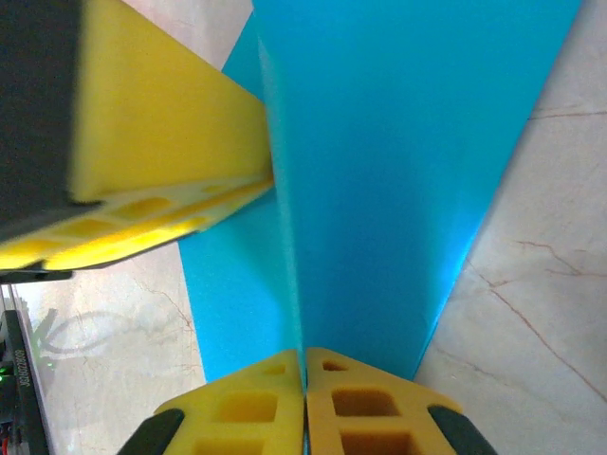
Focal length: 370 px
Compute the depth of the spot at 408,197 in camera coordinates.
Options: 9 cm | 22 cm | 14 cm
9 cm
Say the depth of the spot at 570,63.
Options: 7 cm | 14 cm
7 cm
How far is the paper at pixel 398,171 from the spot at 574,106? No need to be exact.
4 cm.
